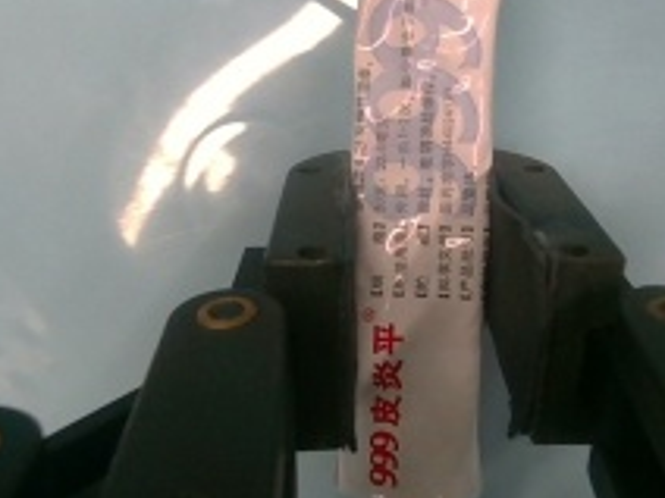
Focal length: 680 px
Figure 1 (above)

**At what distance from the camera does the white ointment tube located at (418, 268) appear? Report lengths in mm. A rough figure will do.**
83 mm

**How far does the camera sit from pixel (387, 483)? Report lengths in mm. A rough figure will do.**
85 mm

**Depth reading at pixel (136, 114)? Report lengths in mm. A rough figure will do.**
120 mm

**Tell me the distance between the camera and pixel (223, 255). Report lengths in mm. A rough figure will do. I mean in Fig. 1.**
118 mm

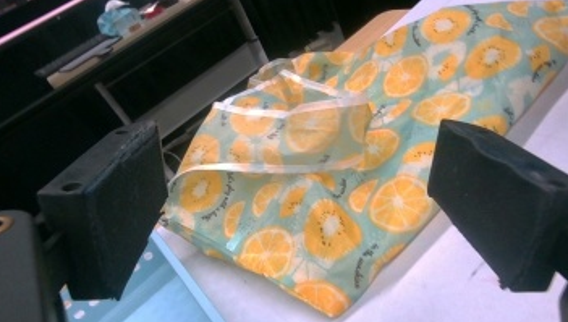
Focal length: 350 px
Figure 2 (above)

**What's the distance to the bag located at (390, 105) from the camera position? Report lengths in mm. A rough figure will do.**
361 mm

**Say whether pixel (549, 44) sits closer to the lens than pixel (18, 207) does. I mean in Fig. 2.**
yes

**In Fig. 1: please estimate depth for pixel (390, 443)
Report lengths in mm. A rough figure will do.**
85 mm

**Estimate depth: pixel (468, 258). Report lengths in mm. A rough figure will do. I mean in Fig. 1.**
83 mm

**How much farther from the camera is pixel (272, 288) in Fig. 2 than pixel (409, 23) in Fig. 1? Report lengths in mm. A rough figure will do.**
187 mm

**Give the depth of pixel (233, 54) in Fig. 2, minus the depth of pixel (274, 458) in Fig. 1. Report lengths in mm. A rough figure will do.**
1759 mm

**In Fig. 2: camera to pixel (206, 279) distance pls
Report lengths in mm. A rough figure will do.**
306 mm

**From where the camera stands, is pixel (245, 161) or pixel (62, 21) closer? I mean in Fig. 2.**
pixel (245, 161)

